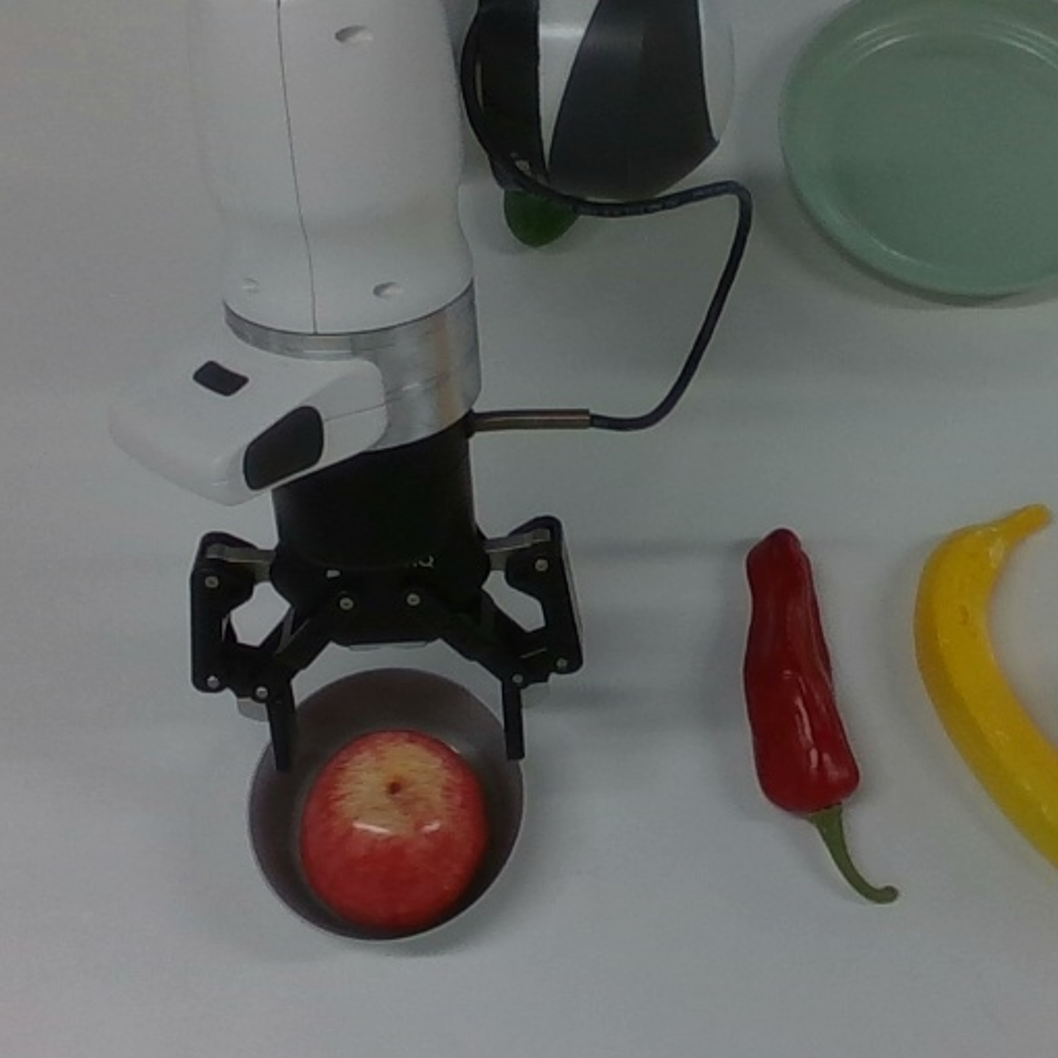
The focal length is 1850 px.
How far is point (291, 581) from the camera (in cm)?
70.4
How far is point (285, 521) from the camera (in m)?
0.675
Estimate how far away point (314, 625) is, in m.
0.707
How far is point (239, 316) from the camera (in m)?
0.627
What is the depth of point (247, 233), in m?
0.608
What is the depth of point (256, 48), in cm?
56.8
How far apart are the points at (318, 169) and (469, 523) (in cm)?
16.7
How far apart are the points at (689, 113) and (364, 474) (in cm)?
17.3
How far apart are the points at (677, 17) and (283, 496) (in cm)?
22.2
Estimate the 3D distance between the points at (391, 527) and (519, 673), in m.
0.100
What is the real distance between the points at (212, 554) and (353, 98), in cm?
21.3
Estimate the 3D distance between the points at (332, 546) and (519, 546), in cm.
7.8
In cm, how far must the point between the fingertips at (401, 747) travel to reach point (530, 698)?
6.2
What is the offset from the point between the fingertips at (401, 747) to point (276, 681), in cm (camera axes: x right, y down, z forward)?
-4.3, -3.2, -3.8
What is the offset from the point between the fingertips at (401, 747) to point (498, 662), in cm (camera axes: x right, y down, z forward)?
4.4, -3.9, -3.5
